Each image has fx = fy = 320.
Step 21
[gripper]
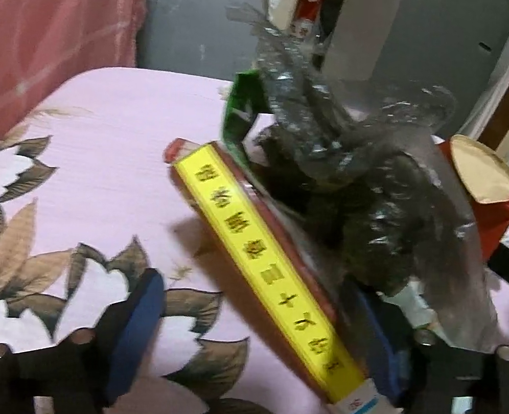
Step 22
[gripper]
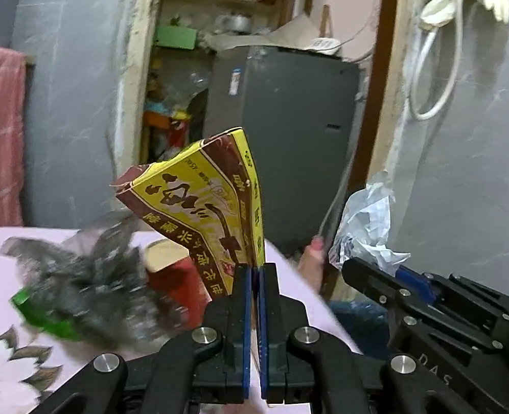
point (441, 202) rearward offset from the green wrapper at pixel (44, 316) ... 59.8 cm
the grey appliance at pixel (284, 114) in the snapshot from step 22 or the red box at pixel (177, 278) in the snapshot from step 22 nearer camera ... The red box
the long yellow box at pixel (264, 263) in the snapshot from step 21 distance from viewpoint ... 11.2 cm
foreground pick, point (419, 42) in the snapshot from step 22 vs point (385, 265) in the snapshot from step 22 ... Point (385, 265) in the snapshot from step 22
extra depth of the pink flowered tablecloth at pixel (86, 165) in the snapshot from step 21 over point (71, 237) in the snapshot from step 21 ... 3.5 cm
